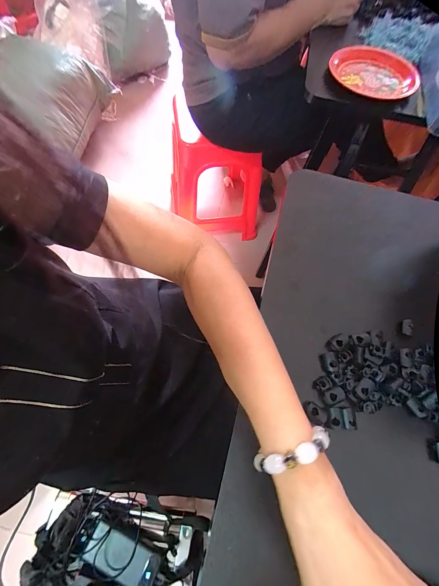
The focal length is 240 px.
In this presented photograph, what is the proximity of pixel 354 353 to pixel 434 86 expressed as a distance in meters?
0.53

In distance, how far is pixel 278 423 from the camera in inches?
6.29

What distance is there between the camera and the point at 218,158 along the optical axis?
0.77 meters

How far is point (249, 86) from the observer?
0.56 meters

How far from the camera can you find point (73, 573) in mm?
463

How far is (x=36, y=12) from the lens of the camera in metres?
1.21

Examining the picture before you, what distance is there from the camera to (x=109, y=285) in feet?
1.36

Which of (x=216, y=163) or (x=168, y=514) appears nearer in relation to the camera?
(x=168, y=514)

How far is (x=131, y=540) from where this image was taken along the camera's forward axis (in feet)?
1.63

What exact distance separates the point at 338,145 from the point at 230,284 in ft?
1.79

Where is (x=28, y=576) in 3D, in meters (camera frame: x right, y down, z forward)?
(-0.339, 0.503, 0.432)

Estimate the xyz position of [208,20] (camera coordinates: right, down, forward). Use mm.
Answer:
(-22, -536, 478)

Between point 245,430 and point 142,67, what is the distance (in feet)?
6.20

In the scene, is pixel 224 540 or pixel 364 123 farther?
pixel 364 123

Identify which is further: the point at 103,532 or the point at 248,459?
the point at 103,532

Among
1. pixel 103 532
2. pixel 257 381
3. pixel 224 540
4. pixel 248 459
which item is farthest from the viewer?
pixel 103 532

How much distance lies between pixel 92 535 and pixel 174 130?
1.05 m

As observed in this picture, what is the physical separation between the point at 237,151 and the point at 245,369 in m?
0.75

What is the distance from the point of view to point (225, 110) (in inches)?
24.91

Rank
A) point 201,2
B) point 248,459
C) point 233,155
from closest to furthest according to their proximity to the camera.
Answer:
1. point 248,459
2. point 201,2
3. point 233,155

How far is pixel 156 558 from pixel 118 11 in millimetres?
2083

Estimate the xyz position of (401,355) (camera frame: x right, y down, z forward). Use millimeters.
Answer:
(194, 67, 261)

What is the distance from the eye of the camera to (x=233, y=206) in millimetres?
1327
